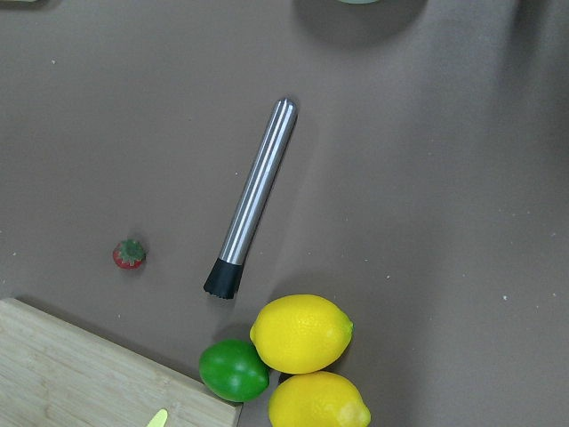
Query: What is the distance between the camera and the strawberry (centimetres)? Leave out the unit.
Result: 43.8
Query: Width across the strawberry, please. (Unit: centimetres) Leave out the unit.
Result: 3.2
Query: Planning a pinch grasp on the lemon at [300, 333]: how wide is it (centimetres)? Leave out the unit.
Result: 7.6
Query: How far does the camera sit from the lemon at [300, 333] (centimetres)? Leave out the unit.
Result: 34.2
